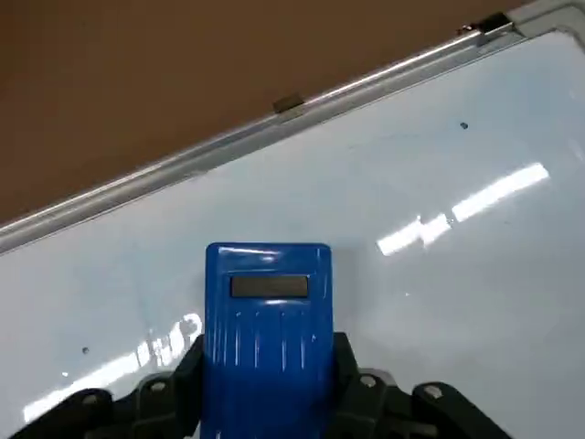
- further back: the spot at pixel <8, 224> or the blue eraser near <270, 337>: spot at pixel <8, 224>
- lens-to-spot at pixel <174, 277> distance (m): 0.182
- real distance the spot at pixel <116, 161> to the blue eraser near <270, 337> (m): 0.150
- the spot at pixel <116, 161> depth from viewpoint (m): 0.211
